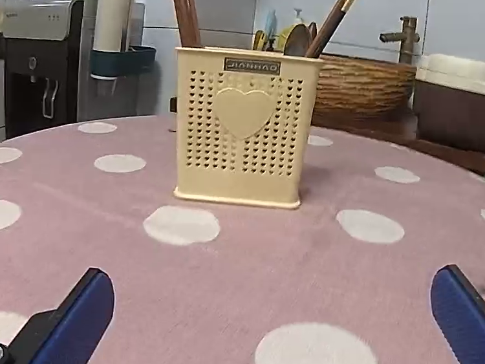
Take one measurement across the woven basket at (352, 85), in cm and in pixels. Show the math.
Physical size: about 13.2 cm
Edges: (361, 116), (368, 59)
Size in pixels = sqrt((368 - 361)^2 + (116 - 59)^2) = 57 px
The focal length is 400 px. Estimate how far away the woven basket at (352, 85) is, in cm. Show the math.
Depth = focal length * physical size / size in pixels = 400 * 13.2 / 57 = 92.6 cm
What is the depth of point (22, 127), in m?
0.99
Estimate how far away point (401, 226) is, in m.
0.39
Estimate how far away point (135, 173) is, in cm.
46.2
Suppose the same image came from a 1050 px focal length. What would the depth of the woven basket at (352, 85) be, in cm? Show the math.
Depth = focal length * physical size / size in pixels = 1050 * 13.2 / 57 = 243.2 cm
